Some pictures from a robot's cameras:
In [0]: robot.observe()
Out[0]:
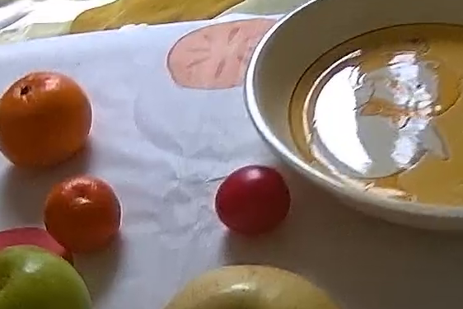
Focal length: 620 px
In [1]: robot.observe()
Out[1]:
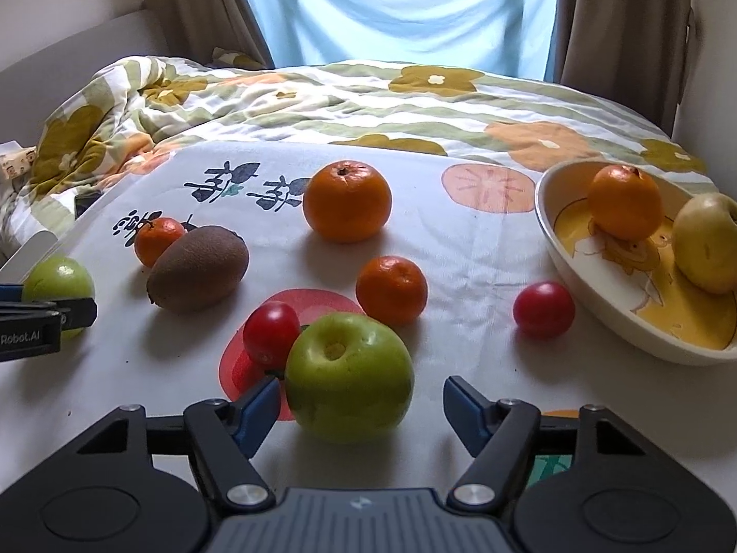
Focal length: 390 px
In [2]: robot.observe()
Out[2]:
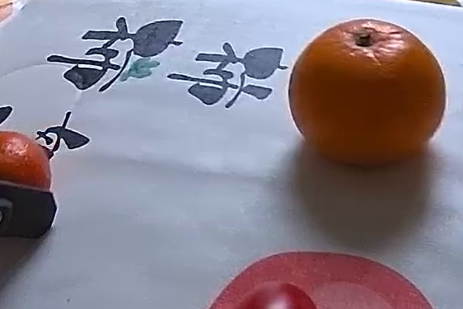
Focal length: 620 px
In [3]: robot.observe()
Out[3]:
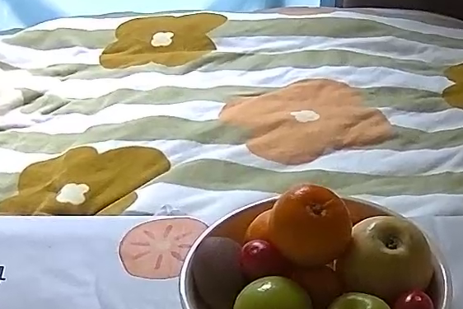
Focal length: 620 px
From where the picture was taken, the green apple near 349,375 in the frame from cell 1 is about 120 mm away.
